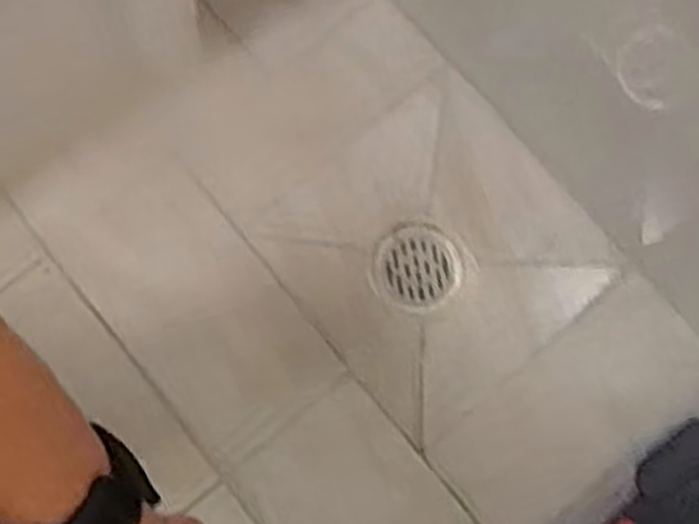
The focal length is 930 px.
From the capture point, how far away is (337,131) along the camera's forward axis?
996 millimetres

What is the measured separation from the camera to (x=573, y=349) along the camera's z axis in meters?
0.943

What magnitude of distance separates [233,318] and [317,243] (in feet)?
0.388

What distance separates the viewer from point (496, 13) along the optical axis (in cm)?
100.9

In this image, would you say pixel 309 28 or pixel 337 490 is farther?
pixel 309 28

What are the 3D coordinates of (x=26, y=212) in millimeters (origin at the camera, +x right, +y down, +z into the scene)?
(-331, -50, 948)

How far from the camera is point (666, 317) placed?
0.959 metres

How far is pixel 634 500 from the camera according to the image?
2.906ft

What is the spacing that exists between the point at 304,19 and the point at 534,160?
0.291 m

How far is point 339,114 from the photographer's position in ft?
3.274

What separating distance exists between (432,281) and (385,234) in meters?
0.071

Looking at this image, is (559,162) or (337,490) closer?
(337,490)

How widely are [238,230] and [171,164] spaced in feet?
0.321

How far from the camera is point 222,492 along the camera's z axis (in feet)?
2.985

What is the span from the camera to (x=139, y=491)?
0.398 meters

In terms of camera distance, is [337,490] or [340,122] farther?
[340,122]

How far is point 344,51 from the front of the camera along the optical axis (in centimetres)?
100.5

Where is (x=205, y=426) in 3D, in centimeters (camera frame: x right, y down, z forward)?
(-14.5, 16.5, 93.7)

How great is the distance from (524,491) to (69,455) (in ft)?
2.026

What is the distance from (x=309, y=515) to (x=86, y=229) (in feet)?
1.214

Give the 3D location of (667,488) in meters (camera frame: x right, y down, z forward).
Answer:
(0.298, 0.212, 0.878)
